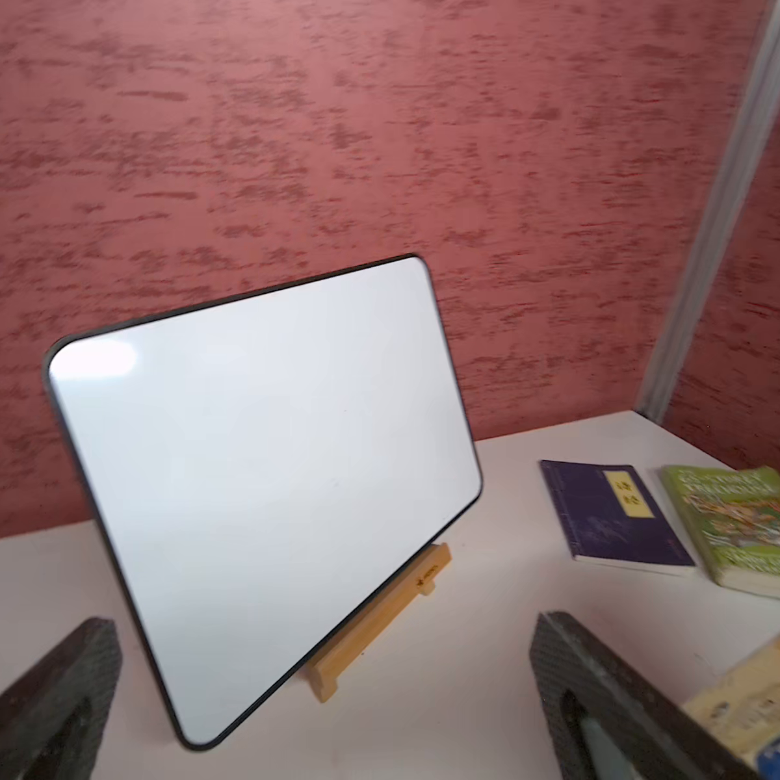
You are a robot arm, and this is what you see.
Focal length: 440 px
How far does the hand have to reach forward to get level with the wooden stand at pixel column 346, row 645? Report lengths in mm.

182 mm.

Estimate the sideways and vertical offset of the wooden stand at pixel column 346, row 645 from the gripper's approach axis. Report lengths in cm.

1.7 cm to the right and 27.3 cm down.

